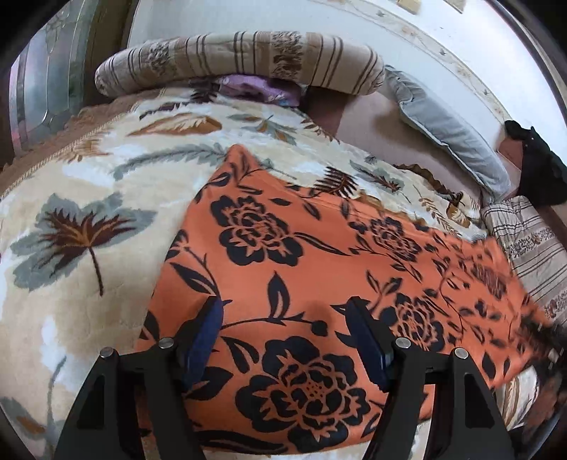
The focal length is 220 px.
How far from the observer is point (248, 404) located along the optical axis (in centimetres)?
9.1

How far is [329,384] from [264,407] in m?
0.040

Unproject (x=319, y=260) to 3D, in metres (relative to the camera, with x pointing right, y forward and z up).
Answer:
(0.028, 0.165, -0.013)

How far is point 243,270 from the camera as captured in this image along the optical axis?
141mm

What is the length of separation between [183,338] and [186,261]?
64 millimetres

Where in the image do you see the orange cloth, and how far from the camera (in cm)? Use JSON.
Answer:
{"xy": [319, 268], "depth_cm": 15.9}

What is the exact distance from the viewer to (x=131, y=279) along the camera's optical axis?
12.4 cm

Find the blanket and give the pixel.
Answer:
(88, 197)

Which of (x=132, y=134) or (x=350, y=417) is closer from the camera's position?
(x=350, y=417)

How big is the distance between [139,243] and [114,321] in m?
0.067

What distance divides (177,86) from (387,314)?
0.623 meters

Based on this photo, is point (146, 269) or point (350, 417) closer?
point (350, 417)

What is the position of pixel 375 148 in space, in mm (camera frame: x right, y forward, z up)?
(254, 520, 261)

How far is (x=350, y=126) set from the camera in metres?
0.501

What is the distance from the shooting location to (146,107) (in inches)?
13.16

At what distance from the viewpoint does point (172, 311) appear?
0.352 ft

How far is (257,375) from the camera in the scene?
10.2 centimetres

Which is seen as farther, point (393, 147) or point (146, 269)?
point (393, 147)

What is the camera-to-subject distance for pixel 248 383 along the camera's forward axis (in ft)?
0.322
